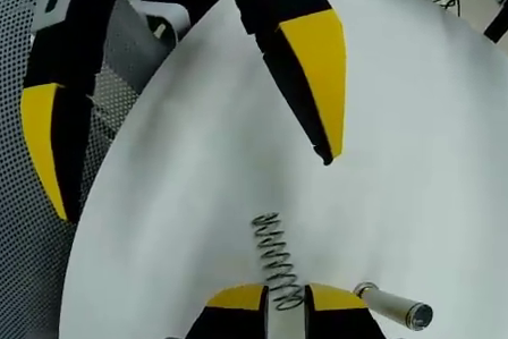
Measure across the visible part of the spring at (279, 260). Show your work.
Physical span ≈ 1.6 cm
Opposite edges: (262, 266), (289, 257)
Span in pixels = √((289 - 262)² + (266 - 257)²) = 28 px
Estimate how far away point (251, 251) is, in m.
0.129
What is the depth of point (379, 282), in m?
0.127
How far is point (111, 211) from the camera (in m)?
0.131
